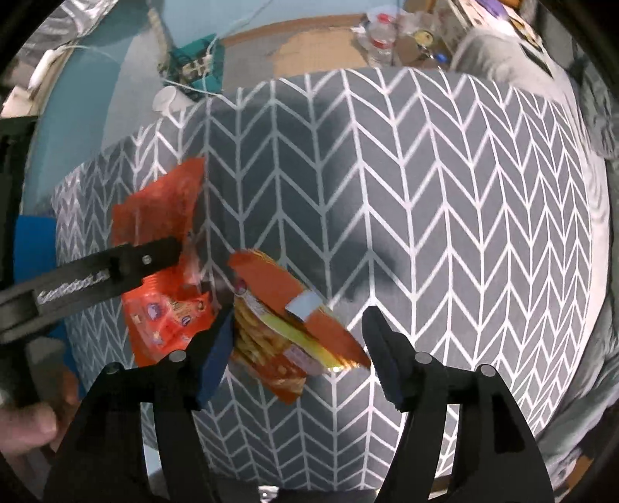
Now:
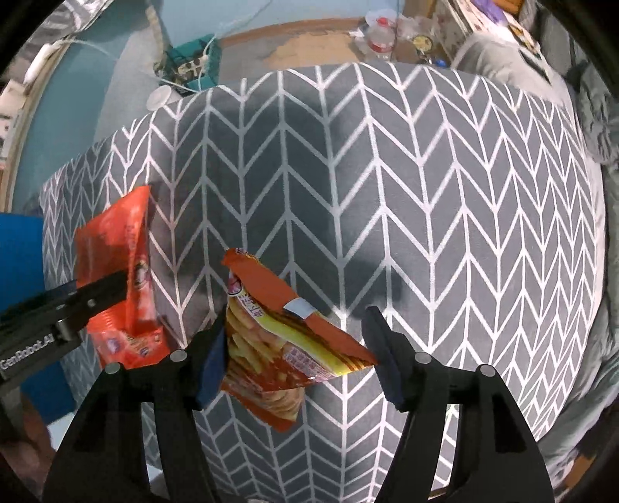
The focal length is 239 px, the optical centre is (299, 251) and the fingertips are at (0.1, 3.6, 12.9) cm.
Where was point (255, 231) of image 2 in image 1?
[252, 230]
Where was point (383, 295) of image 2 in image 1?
[367, 285]
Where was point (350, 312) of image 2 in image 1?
[336, 301]
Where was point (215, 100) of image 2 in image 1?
[214, 110]
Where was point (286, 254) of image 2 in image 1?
[279, 249]
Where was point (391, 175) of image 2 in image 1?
[374, 176]
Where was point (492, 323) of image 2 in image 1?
[476, 315]
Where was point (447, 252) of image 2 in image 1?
[428, 246]
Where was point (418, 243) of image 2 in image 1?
[399, 238]
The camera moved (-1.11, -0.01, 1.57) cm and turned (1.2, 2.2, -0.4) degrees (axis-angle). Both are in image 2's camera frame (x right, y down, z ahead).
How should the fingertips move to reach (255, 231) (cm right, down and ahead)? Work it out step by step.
In image 1: (252, 230)
Lens distortion: too large to triangulate
Depth by eye ≈ 13.2 cm
Right of the camera = (x - centre x) × depth / focal length = (255 - 299) × 13.2 / 239 = -2.4 cm
Down from the camera = (y - centre y) × depth / focal length = (231 - 251) × 13.2 / 239 = -1.1 cm
From the fingertips = (right, down, depth) - fingertips = (-2.4, -1.1, 13.2) - (0.1, 3.6, 12.9) = (-2.5, -4.7, 0.3) cm
Would the fingertips close on that exact spot? no
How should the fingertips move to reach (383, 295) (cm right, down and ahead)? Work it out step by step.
In image 1: (367, 285)
Lens distortion: too large to triangulate
Depth by eye ≈ 12.3 cm
Right of the camera ≈ 4.6 cm
Down from the camera ≈ 2.4 cm
From the fingertips = (right, down, depth) - fingertips = (4.6, 2.4, 12.3) - (0.1, 3.6, 12.9) = (4.5, -1.2, -0.6) cm
Would the fingertips close on that exact spot? maybe
